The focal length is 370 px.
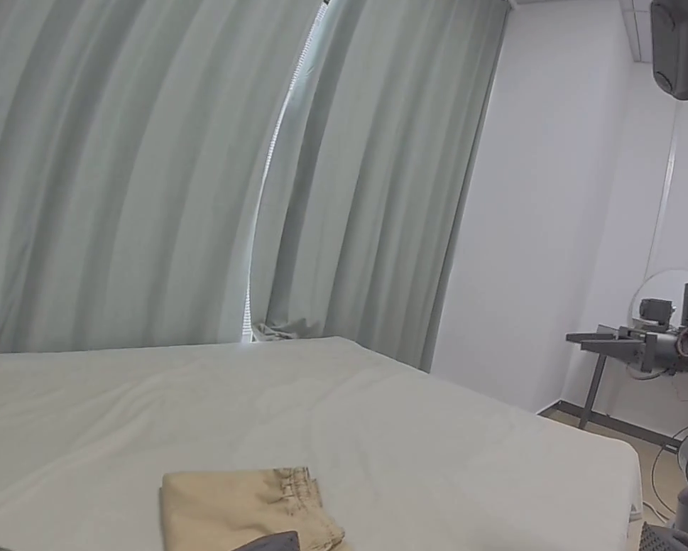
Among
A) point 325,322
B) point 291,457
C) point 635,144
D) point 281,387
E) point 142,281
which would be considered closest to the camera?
point 291,457

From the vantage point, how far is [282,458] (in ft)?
2.260

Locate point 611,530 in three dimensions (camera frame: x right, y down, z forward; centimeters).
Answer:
(49.5, 48.9, 46.9)

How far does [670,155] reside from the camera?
6.603 ft

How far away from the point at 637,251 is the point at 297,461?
2657 millimetres

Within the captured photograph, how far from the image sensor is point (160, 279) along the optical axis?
4.334ft

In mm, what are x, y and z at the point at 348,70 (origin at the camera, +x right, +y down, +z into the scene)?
(-20, -904, 1602)

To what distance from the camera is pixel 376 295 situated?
6.730 feet

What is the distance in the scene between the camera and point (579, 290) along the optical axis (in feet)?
7.006

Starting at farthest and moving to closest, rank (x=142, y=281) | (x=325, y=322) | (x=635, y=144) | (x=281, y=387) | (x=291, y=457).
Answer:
(x=635, y=144)
(x=325, y=322)
(x=142, y=281)
(x=281, y=387)
(x=291, y=457)

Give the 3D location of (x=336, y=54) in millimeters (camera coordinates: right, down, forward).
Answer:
(-81, -961, 1567)

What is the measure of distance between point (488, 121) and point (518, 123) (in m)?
0.218

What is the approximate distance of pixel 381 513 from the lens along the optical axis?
1.759 feet

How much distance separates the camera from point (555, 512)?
0.538 meters

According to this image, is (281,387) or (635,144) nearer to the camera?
(281,387)

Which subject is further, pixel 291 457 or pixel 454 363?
pixel 454 363

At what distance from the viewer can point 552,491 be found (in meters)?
0.617

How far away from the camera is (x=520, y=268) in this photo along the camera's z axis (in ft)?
6.866

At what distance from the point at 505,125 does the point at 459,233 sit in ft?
2.634

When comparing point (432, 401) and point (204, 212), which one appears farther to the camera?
point (204, 212)

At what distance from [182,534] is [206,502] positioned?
74 millimetres

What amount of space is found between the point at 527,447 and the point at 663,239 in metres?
2.235

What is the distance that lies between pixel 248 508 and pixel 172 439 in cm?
30.2
